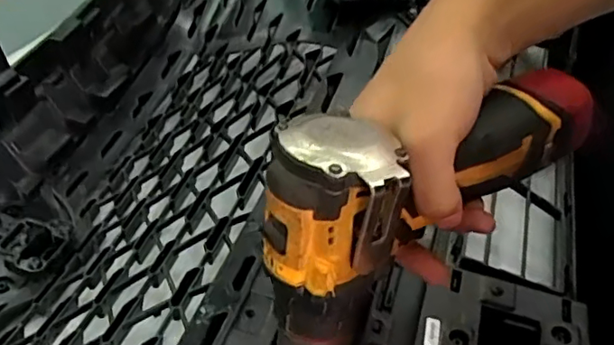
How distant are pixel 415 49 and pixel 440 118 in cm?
4.7

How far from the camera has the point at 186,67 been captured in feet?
2.45

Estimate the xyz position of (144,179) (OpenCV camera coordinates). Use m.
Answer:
(-0.170, 0.007, 0.604)

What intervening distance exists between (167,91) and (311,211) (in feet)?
1.68

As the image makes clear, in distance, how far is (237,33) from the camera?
30.32 inches

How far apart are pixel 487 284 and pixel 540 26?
0.714ft

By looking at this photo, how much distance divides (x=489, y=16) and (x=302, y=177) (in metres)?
0.14

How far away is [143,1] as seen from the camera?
761 mm

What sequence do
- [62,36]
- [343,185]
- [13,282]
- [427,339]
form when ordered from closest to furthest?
[343,185]
[427,339]
[13,282]
[62,36]

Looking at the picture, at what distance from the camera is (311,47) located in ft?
2.29

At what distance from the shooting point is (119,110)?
67.9cm

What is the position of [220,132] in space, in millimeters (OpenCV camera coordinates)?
(-93, -43, 625)

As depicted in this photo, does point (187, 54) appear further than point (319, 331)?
Yes

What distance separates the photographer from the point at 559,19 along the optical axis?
1.120 ft

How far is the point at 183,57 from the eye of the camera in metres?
0.76

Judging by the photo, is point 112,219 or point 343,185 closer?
point 343,185

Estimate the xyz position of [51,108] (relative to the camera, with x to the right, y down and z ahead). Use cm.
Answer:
(-27.7, -6.9, 62.9)

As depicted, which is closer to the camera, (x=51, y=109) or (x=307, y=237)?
(x=307, y=237)

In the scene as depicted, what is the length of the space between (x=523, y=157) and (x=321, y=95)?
1.132 feet

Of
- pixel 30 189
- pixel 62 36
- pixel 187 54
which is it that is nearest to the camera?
pixel 30 189

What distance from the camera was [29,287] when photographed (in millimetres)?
507

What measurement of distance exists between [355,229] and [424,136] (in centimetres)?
5.7

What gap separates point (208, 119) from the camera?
66.2 centimetres
